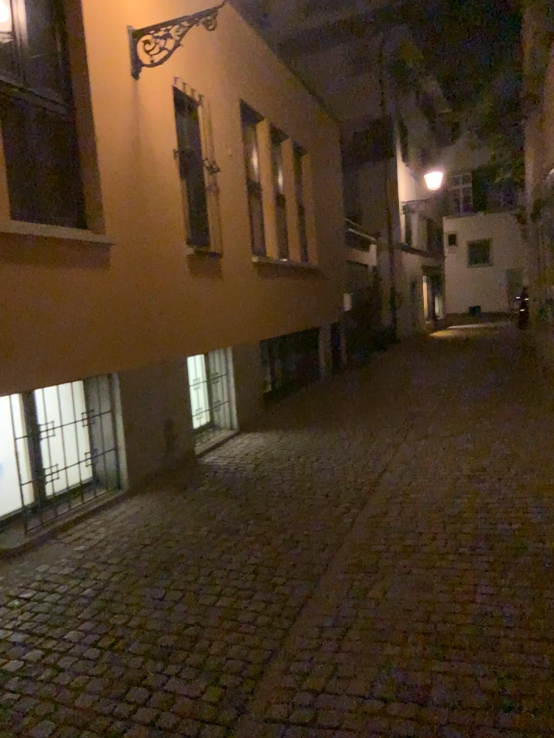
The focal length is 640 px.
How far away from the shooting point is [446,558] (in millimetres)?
3629

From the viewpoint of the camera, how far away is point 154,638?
301 cm

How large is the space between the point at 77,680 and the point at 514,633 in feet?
6.22

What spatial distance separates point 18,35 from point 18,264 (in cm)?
147

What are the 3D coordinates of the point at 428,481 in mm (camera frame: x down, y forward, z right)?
(883, 5012, 1192)

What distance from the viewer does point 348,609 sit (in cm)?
319

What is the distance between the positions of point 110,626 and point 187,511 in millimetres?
1704

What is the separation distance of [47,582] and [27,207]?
2.36 meters

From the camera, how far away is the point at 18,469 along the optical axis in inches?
173

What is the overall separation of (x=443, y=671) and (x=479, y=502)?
2022mm

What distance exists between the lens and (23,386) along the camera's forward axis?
4.25 meters

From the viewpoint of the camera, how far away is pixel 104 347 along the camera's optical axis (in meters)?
4.94

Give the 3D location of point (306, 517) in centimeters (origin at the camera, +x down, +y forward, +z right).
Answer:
(106, 455, 21)

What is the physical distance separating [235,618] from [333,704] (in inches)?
31.7

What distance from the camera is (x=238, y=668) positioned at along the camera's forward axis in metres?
2.75

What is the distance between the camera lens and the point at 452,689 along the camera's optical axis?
8.10 feet

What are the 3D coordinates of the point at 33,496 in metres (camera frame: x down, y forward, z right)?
(0.90, 4.52, -1.73)

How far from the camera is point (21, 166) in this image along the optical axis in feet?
13.5
